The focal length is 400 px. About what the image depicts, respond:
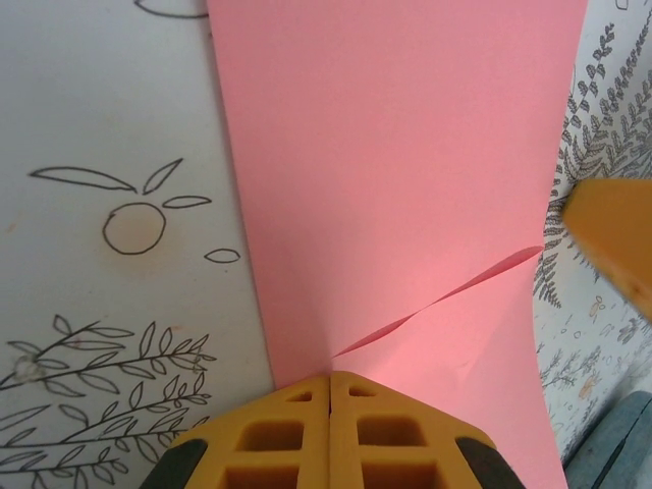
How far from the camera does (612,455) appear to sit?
24.0cm

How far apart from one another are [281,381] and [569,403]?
0.652 ft

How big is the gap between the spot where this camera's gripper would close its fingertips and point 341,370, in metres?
0.006

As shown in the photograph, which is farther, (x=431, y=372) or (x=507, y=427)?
(x=507, y=427)

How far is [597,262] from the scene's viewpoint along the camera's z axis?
0.13 metres

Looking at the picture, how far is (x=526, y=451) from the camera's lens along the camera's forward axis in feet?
0.62

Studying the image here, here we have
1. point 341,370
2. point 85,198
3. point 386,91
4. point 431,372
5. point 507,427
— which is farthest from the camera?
point 507,427

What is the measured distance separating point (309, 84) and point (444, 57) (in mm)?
32

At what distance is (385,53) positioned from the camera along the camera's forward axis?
0.07 m

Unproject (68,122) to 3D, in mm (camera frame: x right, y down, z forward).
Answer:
(-31, -15, 49)

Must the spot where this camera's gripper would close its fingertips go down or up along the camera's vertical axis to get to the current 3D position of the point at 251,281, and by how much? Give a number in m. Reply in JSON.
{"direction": "up", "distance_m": 0.028}

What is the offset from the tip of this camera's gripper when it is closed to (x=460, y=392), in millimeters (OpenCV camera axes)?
(45, 15, 40)

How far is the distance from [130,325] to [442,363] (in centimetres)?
9.0

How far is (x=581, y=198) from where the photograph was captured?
0.12 m

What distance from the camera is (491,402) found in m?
0.15

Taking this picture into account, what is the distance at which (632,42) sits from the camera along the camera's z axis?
0.12 m

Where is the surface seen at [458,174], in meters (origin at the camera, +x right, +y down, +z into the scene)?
(0.032, -0.016, 0.094)

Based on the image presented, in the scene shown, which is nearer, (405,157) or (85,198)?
(85,198)

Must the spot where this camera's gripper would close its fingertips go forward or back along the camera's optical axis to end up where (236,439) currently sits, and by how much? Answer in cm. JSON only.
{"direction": "back", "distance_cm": 2.9}

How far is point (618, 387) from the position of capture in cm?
26.3

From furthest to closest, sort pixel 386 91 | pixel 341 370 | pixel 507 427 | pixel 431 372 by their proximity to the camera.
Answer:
pixel 507 427, pixel 431 372, pixel 341 370, pixel 386 91

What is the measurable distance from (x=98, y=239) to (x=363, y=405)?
0.173 ft

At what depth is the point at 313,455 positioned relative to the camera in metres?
0.06

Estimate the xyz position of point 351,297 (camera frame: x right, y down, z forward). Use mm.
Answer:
(7, 12, 88)

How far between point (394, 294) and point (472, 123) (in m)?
0.04

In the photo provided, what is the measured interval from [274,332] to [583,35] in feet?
0.36

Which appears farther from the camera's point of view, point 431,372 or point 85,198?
point 431,372
